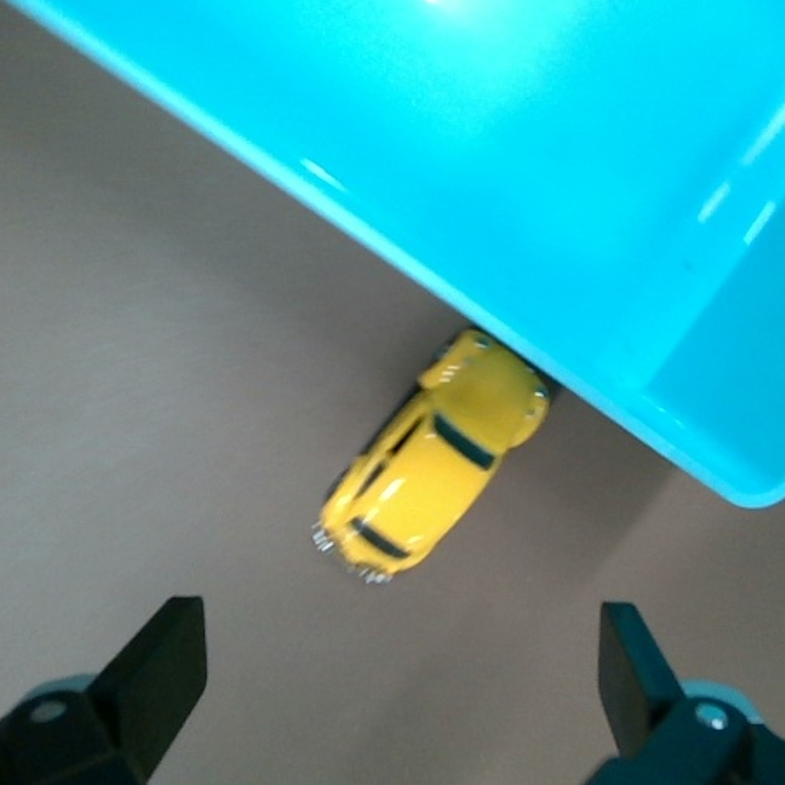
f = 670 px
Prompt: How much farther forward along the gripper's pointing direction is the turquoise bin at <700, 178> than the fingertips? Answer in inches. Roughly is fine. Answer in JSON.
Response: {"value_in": 5}

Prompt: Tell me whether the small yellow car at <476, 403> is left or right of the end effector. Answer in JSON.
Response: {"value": "right"}

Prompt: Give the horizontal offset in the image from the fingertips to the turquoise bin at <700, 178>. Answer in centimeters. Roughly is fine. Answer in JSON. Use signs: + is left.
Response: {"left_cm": -12}

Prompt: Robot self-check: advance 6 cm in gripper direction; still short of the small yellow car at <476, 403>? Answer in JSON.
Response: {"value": true}

